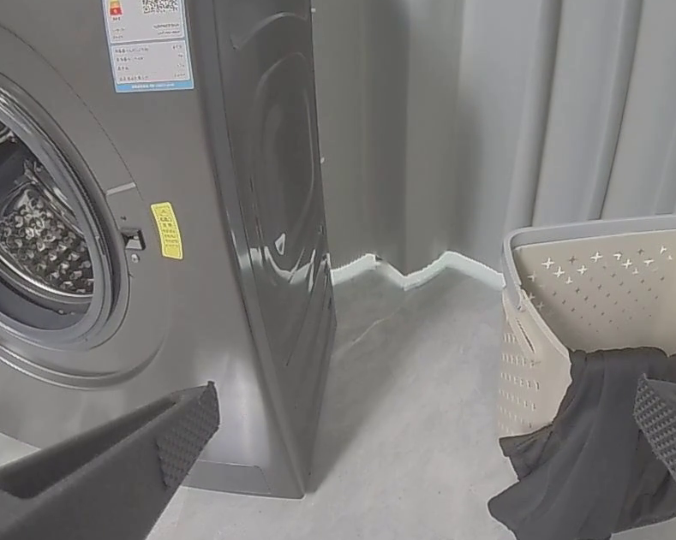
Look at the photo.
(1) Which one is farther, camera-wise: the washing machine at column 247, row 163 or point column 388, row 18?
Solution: Point column 388, row 18.
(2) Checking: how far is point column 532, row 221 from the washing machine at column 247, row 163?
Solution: 82.3 cm.
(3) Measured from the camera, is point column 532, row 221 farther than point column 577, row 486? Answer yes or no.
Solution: Yes.
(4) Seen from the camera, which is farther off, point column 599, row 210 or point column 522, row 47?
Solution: Point column 599, row 210.
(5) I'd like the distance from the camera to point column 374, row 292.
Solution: 105.4 cm.
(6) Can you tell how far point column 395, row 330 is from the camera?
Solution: 94.6 cm.
